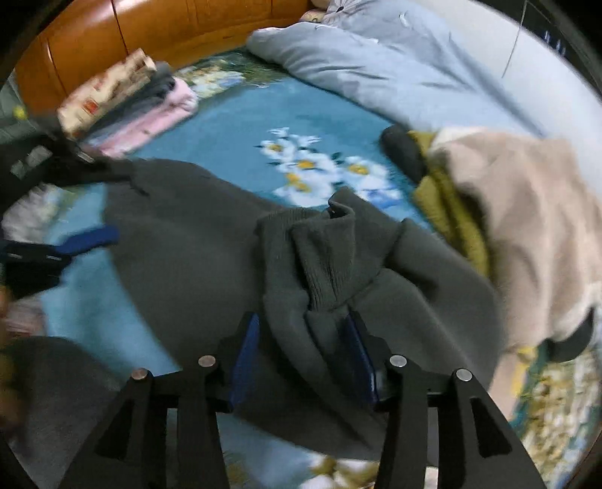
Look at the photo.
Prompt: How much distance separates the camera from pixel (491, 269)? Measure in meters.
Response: Pixel (491, 269) sits about 0.194 meters away.

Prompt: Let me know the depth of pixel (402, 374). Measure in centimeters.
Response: Estimated at 6.6 centimeters.

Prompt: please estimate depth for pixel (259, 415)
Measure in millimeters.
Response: Close to 131 millimeters.

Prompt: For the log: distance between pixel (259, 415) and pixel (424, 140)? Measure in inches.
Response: ~15.5 inches

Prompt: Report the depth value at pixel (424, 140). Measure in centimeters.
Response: The camera is 28.3 centimeters from pixel (424, 140).

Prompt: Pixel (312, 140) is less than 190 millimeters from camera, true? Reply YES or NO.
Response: NO.

